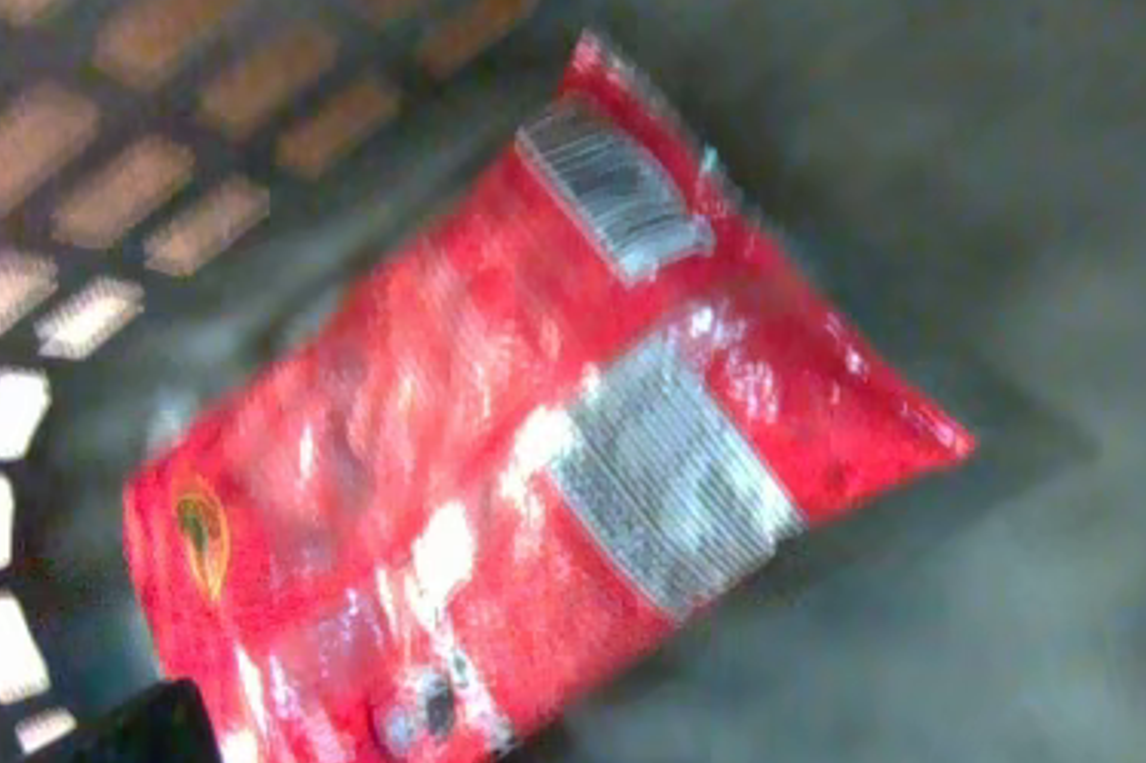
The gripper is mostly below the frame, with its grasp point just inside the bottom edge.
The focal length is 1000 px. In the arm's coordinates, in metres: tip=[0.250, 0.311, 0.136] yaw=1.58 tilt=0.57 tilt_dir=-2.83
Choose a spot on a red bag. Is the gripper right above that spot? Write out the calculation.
Red bag: at (583, 406)
Going straight down, the gripper lands at: (813, 585)
Offset right in the picture ≈ -0.036 m
Offset up in the picture ≈ 0.035 m
Picture right, in the arm's axes = (cos(yaw), sin(yaw)) = (cos(1.58), sin(1.58)) = (-0.009, 1.000)
Picture up, in the arm's axes = (-sin(yaw), cos(yaw)) = (-1.000, -0.009)
Move = offset right × picture right + offset up × picture up = -0.036 × (-0.009, 1.000) + 0.035 × (-1.000, -0.009) = (-0.035, -0.036) m
Target = tip + move = (0.250, 0.311) + (-0.035, -0.036) = (0.215, 0.275) m
Length of the move = √((-0.035)² + (-0.036)²) = 0.050 m
Lined up (within 0.02 m)? 0.050 ≥ 0.02, so no
